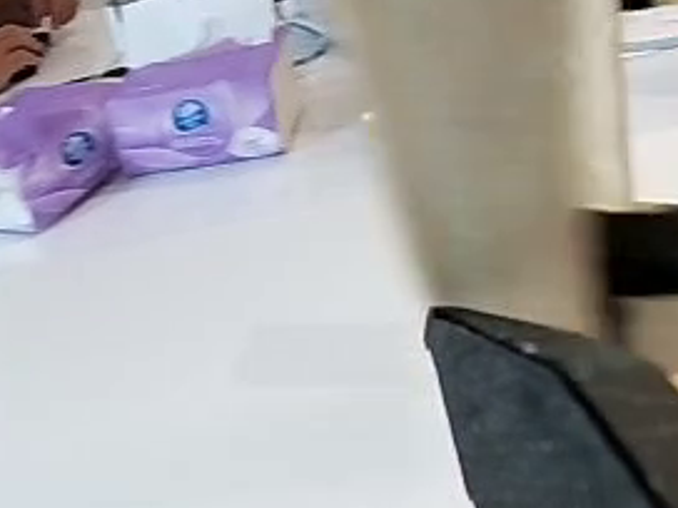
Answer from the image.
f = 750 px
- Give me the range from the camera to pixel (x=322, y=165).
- Approximately 0.490 meters.
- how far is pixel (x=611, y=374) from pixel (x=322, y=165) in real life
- Approximately 0.425 meters.
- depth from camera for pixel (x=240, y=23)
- Approximately 0.517 meters.
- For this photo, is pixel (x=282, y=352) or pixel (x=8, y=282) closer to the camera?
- Pixel (x=282, y=352).
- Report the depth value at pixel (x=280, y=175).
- Approximately 0.491 meters.
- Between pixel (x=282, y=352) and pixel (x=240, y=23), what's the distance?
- Approximately 0.277 meters.
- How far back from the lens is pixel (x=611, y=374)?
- Approximately 0.072 meters.
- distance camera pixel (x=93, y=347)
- Approximately 0.358 meters.
